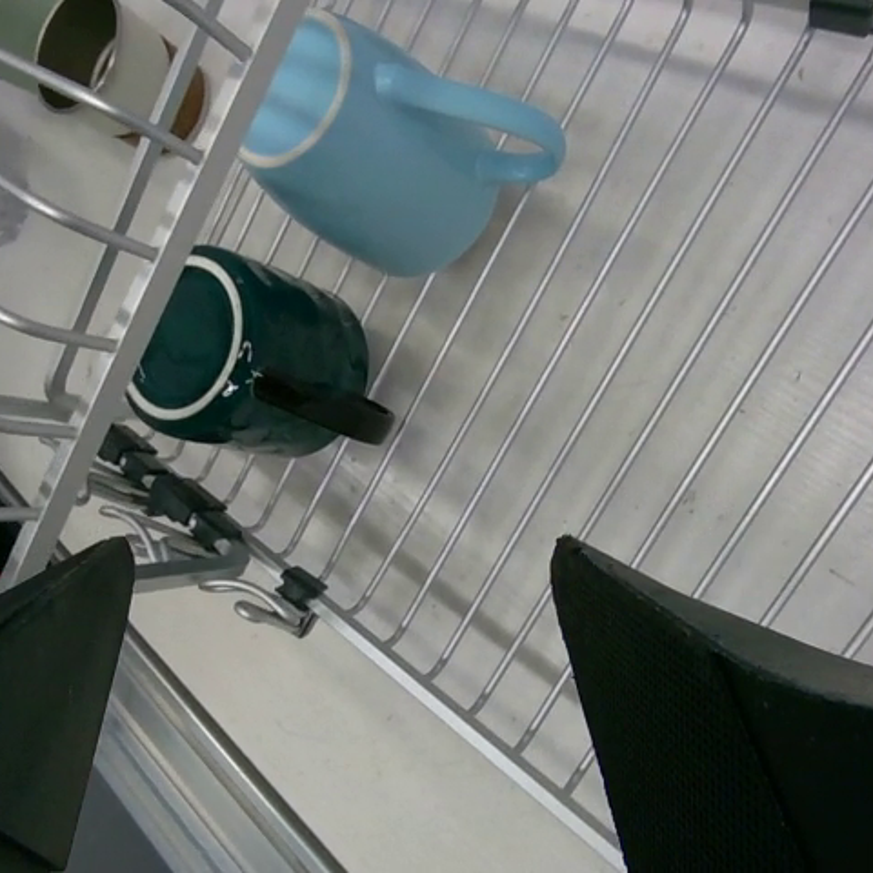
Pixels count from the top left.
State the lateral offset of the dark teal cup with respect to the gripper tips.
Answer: 34mm left
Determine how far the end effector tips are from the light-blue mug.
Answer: 161mm
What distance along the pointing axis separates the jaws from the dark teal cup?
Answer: 123mm
